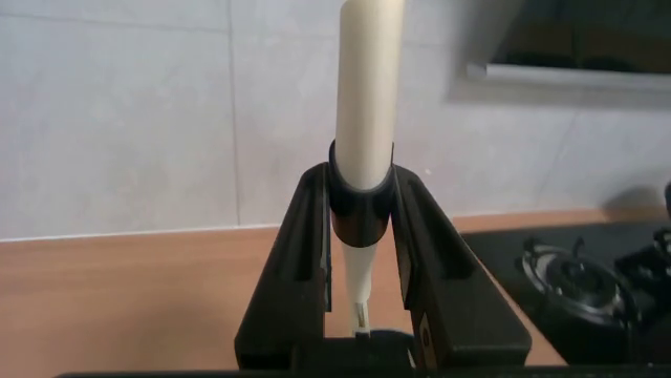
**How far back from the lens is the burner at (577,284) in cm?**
74.6 cm

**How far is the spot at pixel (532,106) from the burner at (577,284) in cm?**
42.9 cm

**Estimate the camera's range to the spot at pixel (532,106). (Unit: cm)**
83.8 cm

